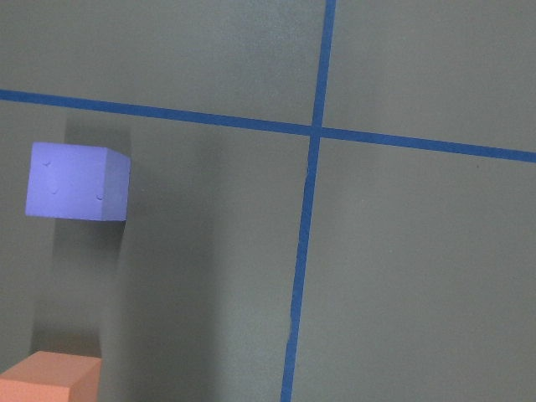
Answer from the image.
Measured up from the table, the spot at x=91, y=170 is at sixty-two millimetres.
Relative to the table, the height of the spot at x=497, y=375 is zero millimetres.
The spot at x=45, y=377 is fifty-six millimetres above the table.
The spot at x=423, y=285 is zero millimetres above the table.
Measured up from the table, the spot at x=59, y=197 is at sixty-three millimetres.
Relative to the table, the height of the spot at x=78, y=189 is sixty-three millimetres.
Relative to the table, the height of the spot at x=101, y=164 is sixty-two millimetres.
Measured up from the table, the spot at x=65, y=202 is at sixty-three millimetres.
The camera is three hundred seventy-eight millimetres above the table.
